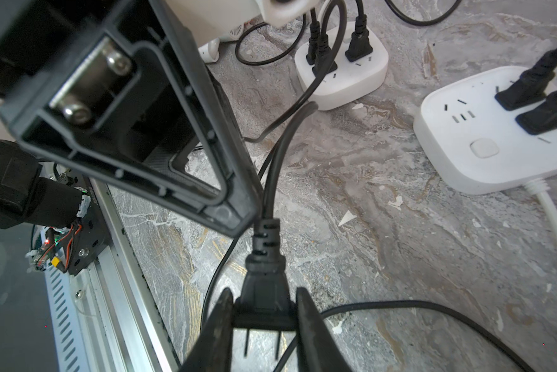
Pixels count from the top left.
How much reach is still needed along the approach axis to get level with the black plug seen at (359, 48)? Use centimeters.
21.9 centimetres.

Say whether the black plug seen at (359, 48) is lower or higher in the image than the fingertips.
Higher.

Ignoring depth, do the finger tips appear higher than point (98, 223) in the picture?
No.

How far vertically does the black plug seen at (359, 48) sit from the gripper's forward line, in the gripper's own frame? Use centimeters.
Up by 10.4 centimetres.

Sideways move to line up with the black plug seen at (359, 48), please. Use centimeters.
Right by 10.5 centimetres.

